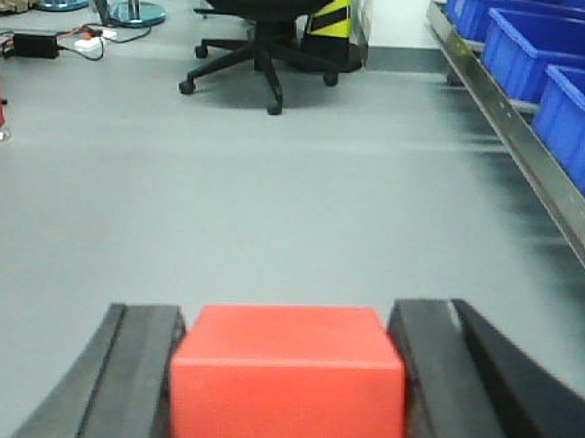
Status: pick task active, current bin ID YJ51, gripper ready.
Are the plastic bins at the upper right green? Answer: No, the plastic bins at the upper right are blue.
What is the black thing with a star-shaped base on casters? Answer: A swivel chair
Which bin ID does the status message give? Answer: The current bin ID is YJ51.
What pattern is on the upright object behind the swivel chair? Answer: It has diagonal yellow and black stripes.
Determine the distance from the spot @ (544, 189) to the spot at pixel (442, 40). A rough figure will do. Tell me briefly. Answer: About 1.1 metres, straight-line.
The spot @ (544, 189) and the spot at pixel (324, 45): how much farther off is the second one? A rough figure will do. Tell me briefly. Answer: 1.3 metres.
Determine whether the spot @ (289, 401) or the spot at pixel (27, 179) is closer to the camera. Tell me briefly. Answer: Pretty sure it's the spot @ (289, 401).
